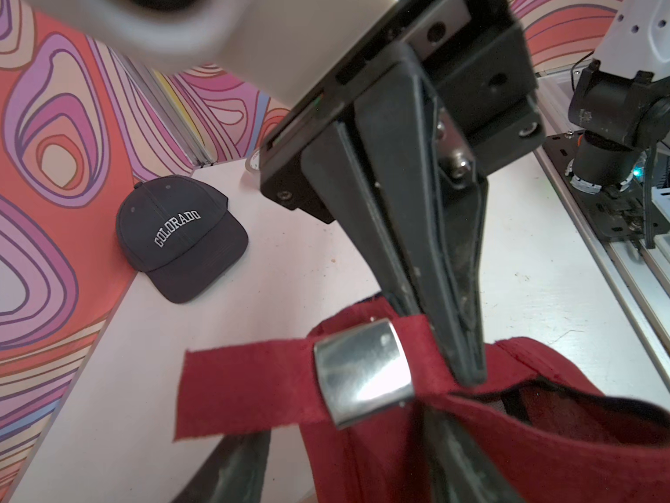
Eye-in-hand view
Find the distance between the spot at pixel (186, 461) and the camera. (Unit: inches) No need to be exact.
Estimated at 13 inches.
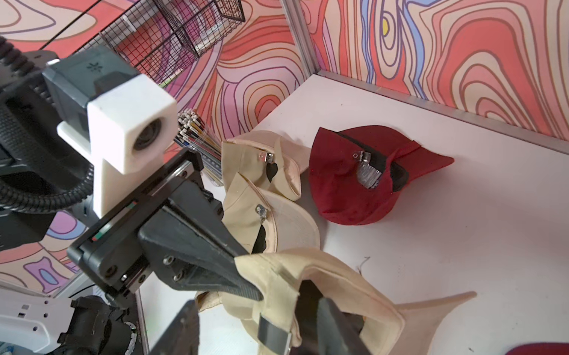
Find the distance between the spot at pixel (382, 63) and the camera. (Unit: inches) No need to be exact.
Estimated at 24 inches.
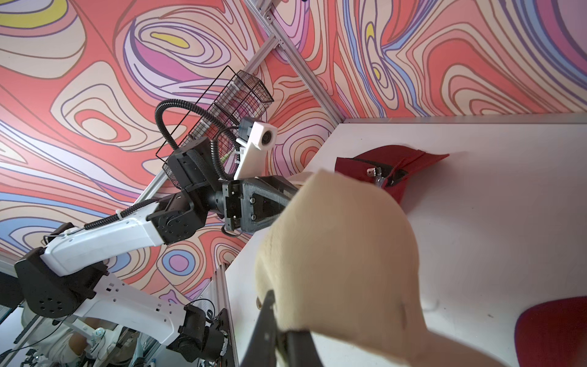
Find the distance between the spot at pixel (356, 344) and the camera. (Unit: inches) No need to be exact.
Estimated at 3 inches.
